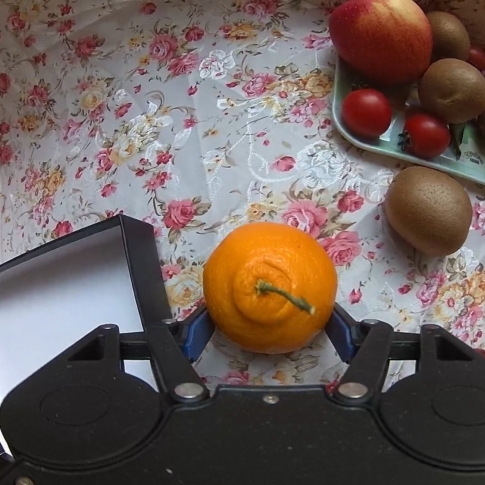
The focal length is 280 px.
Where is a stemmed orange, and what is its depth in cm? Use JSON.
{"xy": [269, 289], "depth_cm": 10.9}
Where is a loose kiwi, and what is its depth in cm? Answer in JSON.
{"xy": [429, 211], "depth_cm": 13.1}
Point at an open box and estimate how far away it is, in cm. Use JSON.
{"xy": [46, 295], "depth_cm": 17.2}
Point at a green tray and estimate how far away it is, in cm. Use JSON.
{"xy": [471, 164], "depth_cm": 16.7}
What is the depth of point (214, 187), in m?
0.177
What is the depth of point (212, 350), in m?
0.164
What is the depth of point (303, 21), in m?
0.186
